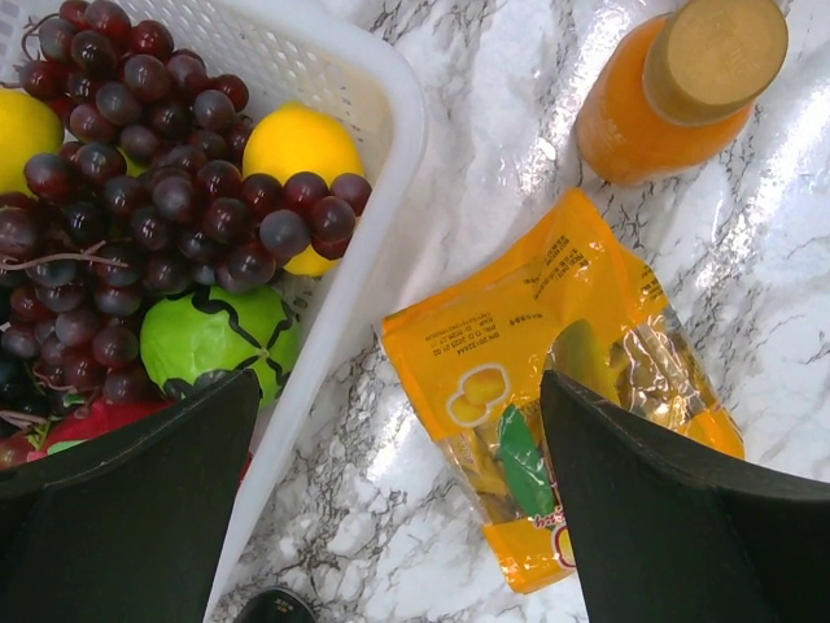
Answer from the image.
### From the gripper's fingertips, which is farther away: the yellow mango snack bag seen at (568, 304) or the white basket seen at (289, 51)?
the white basket

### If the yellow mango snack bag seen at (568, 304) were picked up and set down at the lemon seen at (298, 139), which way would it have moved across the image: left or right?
left

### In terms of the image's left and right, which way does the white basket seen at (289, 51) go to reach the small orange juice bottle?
right

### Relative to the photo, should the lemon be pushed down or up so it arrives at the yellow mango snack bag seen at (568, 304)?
down

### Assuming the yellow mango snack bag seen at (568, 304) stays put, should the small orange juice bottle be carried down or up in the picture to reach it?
down

